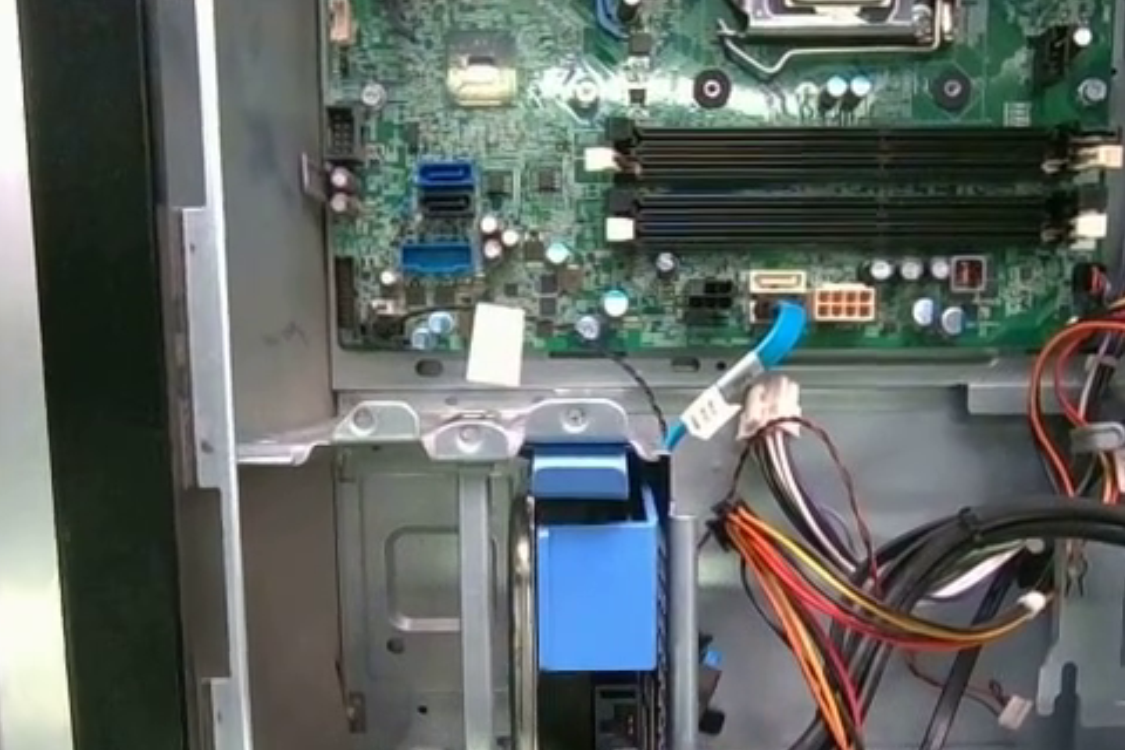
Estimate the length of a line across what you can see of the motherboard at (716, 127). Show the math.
True size ≈ 24.7 cm
Edges: (324, 127), (1109, 127)
Size in the image = 1109 - 324 = 785 px
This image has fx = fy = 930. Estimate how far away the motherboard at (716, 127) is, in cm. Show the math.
Distance = focal length * true size / size in the image = 930 * 24.7 / 785 = 29.3 cm
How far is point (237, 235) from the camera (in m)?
0.225
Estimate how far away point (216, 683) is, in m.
0.155
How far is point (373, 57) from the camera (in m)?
0.290
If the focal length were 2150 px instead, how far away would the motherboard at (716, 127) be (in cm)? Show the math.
Distance = focal length * true size / size in the image = 2150 * 24.7 / 785 = 67.6 cm
